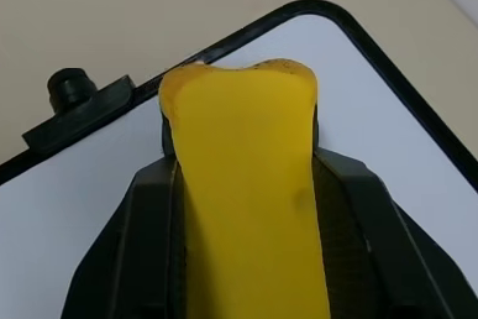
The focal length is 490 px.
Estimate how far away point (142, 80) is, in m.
0.162
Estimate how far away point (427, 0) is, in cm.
16.6
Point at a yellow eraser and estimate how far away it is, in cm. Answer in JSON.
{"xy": [246, 202], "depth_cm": 9.4}
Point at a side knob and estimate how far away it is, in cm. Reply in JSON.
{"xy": [67, 89], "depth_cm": 13.2}
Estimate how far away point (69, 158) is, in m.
0.132
